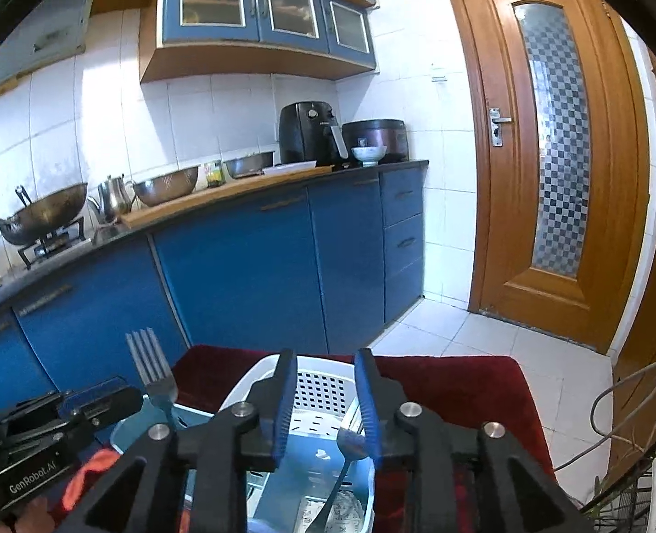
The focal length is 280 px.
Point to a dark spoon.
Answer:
(336, 480)

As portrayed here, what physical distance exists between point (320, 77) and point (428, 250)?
116.8 centimetres

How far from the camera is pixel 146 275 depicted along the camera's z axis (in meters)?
0.534

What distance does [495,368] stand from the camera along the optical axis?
1.120 feet

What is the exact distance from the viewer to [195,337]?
648 millimetres

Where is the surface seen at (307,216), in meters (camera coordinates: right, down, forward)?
(-0.062, -0.154, 0.848)

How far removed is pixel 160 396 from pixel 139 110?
111.8cm

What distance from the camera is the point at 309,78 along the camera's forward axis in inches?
51.90

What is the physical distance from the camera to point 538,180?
94.3 cm

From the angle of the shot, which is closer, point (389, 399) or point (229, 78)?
point (389, 399)

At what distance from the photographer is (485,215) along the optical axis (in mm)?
1187

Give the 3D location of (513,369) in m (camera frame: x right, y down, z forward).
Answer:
(0.276, 0.146, 0.331)

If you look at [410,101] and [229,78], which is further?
[410,101]

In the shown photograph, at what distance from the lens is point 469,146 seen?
1.126m

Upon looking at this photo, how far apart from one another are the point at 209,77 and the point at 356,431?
4.389 ft

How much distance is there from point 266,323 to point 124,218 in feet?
1.666

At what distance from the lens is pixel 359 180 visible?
0.992m
